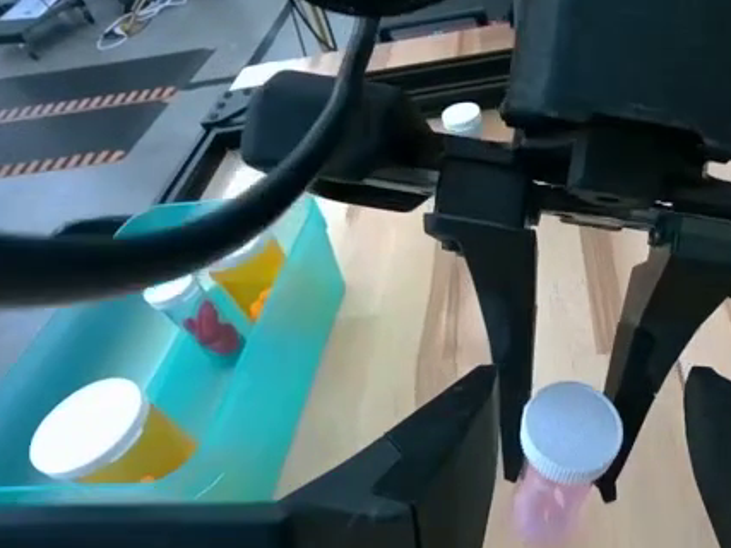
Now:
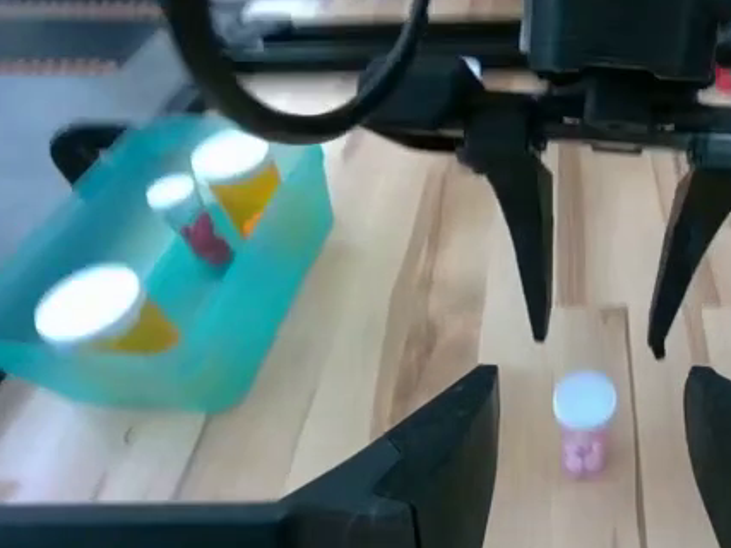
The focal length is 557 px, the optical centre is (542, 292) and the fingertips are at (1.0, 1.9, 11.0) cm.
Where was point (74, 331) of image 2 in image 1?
[74, 462]
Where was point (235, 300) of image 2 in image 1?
[250, 390]
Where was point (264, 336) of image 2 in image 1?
[285, 432]
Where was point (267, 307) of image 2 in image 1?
[285, 395]
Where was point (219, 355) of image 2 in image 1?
[236, 462]
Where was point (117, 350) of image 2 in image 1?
[123, 475]
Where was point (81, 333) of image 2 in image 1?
[81, 463]
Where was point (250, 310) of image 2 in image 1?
[267, 400]
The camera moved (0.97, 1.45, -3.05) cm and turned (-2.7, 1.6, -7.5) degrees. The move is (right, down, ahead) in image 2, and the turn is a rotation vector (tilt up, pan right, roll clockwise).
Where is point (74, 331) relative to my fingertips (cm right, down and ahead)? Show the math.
Same point in image 1: (74, 462)
Lens distortion: small
Corrected for the turn = (74, 462) rotated by (2.7, -1.6, 7.5) degrees = (35, 374)
Disparity in y = 374 - 331 = 43 px
Pixels from centre = 374 - 292 = 82 px
Depth = (focal length * move down - pixels from centre * move ahead) / disparity = (557 * 1.45 - 82 * (-3.05)) / 43 = (807.65 - (-250.1)) / 43 = 1057.75 / 43 = 24.6 cm
Right of the camera ~ -21.0 cm
Down from the camera ~ 1.7 cm
From the fingertips = (right, down, depth) - fingertips = (-21.0, 1.7, 24.6) - (1.0, 1.9, 11.0) = (-22.0, -0.2, 13.6) cm
If I closed now, would that point be between the fingertips? no
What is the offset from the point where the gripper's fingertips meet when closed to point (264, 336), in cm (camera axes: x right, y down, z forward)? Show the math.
Same point in image 1: (285, 432)
Lens distortion: small
Corrected for the turn = (285, 432) rotated by (2.7, -1.6, 7.5) degrees = (254, 370)
Disparity in y = 370 - 336 = 34 px
Pixels from centre = 370 - 292 = 78 px
Depth = (focal length * move down - pixels from centre * move ahead) / disparity = (557 * 1.45 - 78 * (-3.05)) / 34 = (807.65 - (-237.9)) / 34 = 1045.55 / 34 = 30.8 cm
Right of the camera ~ -15.5 cm
Down from the camera ~ 2.4 cm
From the fingertips = (right, down, depth) - fingertips = (-15.5, 2.4, 30.8) - (1.0, 1.9, 11.0) = (-16.5, 0.5, 19.8) cm
If I closed now, would that point be between the fingertips? no
